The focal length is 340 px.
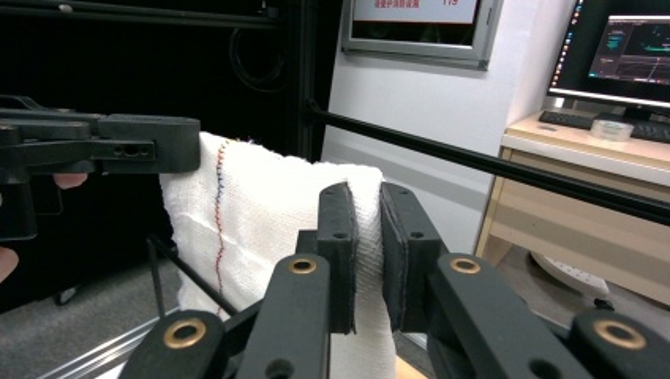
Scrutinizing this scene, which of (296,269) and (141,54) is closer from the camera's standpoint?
(296,269)

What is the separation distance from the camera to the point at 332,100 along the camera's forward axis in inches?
62.47

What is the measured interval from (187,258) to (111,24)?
1.105 meters

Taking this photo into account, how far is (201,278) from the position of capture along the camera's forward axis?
179mm

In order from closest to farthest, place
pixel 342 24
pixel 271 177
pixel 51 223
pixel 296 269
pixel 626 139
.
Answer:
pixel 296 269, pixel 271 177, pixel 626 139, pixel 51 223, pixel 342 24

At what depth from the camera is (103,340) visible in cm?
117.0

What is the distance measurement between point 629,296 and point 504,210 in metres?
0.802

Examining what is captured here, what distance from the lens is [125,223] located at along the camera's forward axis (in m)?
1.335

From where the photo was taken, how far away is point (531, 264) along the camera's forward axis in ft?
5.464

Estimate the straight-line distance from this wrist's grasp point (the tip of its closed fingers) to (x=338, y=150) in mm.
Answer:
1564

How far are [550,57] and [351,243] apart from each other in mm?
1521

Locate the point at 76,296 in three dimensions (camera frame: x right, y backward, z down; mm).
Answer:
(-1008, -1333, 415)

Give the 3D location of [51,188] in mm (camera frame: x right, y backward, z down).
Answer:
(-133, -160, -1)

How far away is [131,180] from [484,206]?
131.8cm

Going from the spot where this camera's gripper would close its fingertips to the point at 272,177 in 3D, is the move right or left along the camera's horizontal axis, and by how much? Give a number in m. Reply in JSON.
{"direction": "left", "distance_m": 0.035}

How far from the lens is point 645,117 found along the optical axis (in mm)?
1248

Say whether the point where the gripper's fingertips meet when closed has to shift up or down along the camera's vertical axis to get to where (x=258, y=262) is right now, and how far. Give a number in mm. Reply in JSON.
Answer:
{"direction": "down", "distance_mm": 25}

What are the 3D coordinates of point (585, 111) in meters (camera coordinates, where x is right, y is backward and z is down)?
(1.027, -1.387, -0.323)

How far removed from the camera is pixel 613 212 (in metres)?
1.031

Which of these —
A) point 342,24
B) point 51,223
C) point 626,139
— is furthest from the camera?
point 342,24

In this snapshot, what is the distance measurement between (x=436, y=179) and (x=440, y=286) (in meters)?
1.342

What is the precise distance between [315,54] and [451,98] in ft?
1.728

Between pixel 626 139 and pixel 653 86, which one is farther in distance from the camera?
pixel 653 86

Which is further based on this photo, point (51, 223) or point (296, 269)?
point (51, 223)

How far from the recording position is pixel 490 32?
3.518 feet

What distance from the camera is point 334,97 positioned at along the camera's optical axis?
1.577 metres

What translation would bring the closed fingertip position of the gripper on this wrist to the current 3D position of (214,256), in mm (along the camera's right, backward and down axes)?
(-69, -60, 25)
